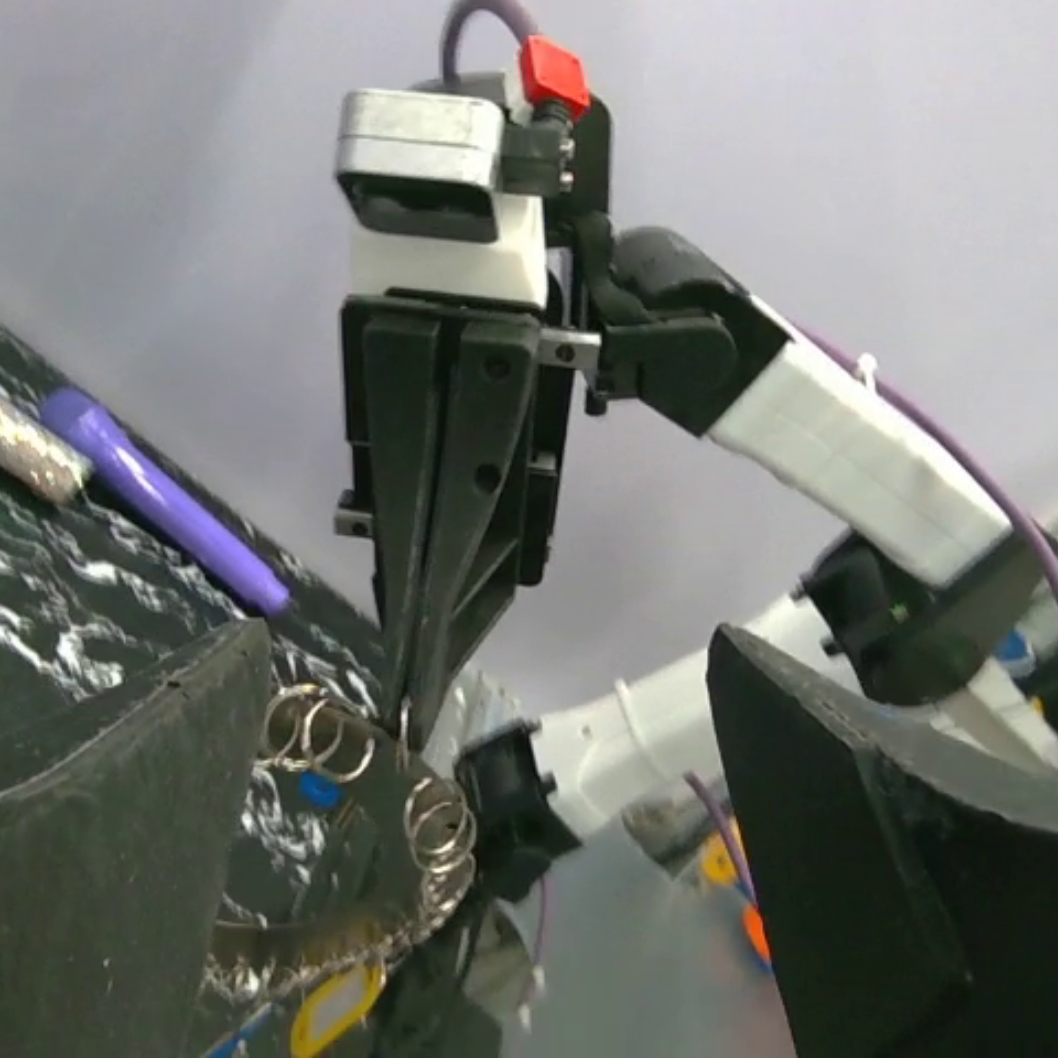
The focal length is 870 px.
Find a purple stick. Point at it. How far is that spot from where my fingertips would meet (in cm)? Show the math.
Where the fingertips would meet: at (486, 641), depth ≈ 14.9 cm
Purple stick: at (69, 413), depth ≈ 63.9 cm
Ahead = object depth − fingertip depth = 63.9 − 14.9 = 49.0 cm
Right of the fingertips ≈ -31.7 cm
Down from the fingertips ≈ -11.0 cm
Total distance = √(ahead² + right² + down²) = √(49.0² + (-31.7)² + (-11.0)²) = 59.4 cm
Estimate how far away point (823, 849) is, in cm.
9.9
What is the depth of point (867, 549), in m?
0.493
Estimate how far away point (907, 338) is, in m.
0.684
